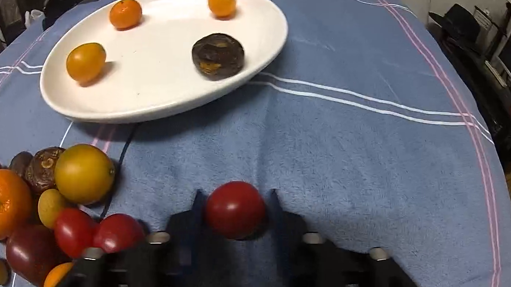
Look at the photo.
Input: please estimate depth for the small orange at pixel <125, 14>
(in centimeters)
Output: About 22.1 centimeters
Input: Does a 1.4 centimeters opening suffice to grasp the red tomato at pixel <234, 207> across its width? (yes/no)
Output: No
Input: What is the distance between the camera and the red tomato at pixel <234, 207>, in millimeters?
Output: About 101 millimeters
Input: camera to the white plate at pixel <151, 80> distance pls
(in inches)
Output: About 7.1 inches
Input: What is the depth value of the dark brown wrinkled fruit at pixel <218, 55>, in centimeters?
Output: About 16.3 centimeters
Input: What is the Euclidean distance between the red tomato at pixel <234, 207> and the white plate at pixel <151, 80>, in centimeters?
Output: About 13.6 centimeters
